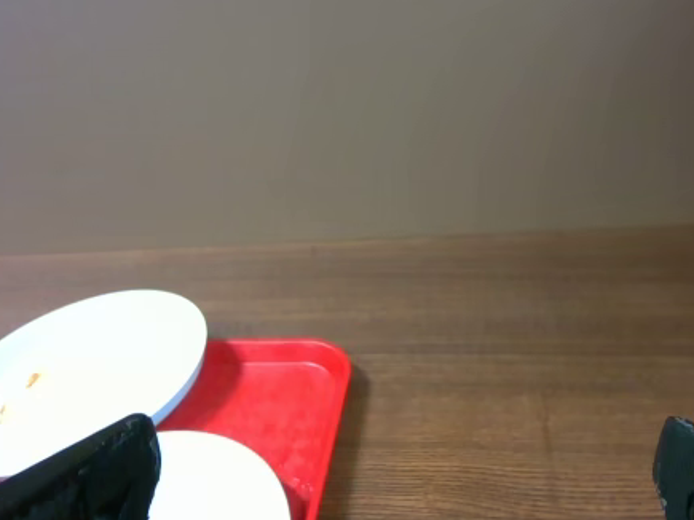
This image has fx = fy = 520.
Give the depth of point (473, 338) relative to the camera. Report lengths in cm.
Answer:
42.3
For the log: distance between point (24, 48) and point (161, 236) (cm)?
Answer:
24.7
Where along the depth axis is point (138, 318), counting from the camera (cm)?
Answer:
46.8
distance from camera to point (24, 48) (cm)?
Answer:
59.8
